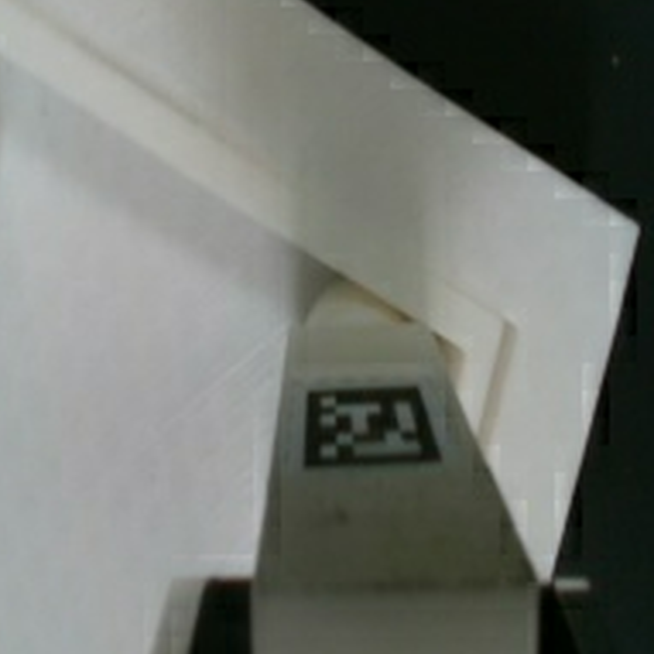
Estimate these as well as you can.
which farther the spot at pixel column 186, row 525 vs the spot at pixel column 162, row 18 = The spot at pixel column 186, row 525
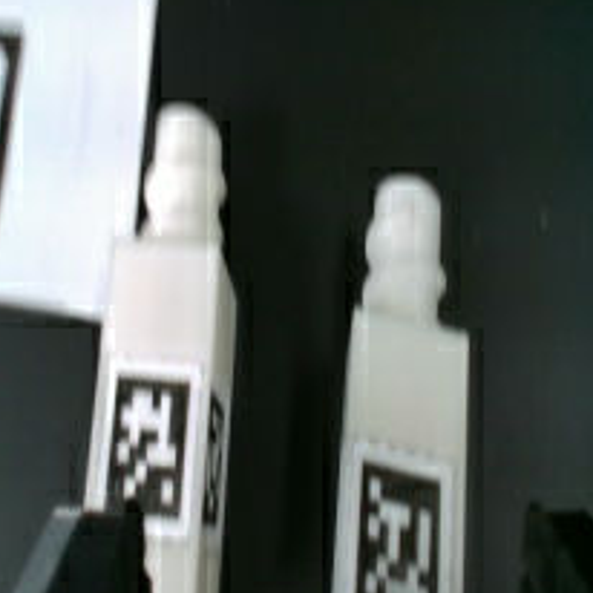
which farther the spot at pixel column 200, row 185 vs the spot at pixel column 113, row 21 = The spot at pixel column 113, row 21
